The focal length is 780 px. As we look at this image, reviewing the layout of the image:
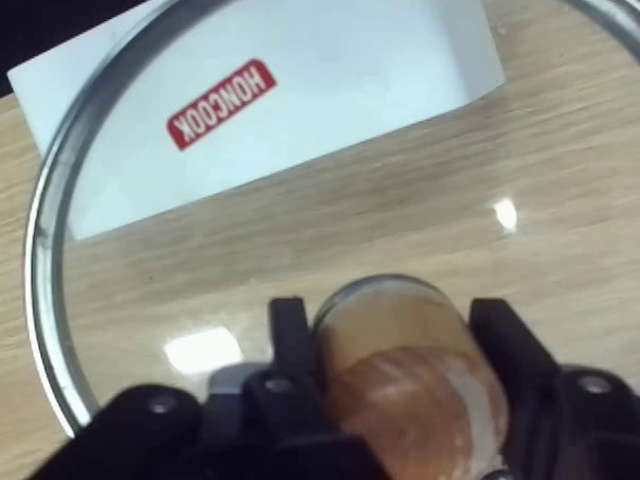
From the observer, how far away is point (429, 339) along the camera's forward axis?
5.58 inches

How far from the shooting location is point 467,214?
1.055 feet

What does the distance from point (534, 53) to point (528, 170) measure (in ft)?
0.14

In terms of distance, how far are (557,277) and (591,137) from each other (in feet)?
0.18

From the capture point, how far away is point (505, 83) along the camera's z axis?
30.7 centimetres

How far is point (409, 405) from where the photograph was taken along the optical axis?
134 millimetres

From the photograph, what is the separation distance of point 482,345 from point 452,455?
3.4 centimetres

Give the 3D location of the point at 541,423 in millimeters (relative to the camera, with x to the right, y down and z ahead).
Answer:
(38, 31, 136)

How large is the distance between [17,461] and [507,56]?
0.33 meters

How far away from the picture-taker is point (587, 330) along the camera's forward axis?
1.048ft

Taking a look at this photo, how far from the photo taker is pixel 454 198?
32.2 cm

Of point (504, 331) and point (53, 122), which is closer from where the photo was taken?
point (504, 331)

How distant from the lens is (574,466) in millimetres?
113

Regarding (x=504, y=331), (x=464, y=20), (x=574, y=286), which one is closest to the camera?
(x=504, y=331)

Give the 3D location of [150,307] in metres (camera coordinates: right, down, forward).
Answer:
(-0.084, 0.034, 0.379)

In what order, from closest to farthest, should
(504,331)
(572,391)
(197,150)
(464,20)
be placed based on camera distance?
(572,391) < (504,331) < (464,20) < (197,150)

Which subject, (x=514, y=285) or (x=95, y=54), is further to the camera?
(x=514, y=285)

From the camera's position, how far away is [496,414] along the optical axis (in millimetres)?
140

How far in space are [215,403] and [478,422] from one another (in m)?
0.05

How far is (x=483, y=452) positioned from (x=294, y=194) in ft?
0.71

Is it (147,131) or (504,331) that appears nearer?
(504,331)

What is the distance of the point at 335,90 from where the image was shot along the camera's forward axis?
0.27 meters

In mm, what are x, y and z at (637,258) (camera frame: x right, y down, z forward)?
(120, 7, 308)
